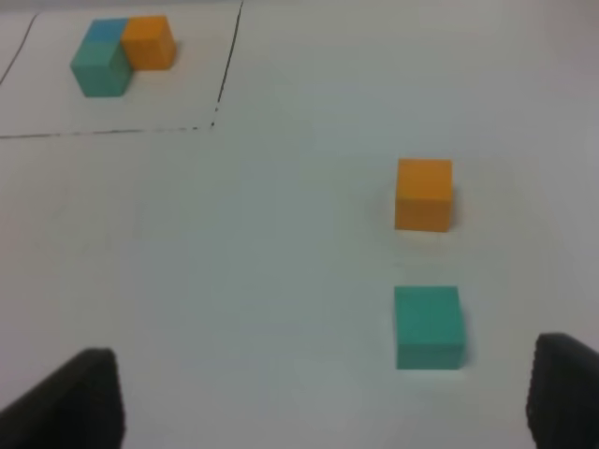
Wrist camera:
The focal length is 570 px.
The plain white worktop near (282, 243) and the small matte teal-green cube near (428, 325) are 13.7 centimeters apart.
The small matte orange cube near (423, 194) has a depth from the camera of 41.4 centimeters.
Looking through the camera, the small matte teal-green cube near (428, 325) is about 35.0 centimeters away.
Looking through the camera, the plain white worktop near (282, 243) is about 43.9 centimeters away.
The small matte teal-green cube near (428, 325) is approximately 4.1 centimeters in width.
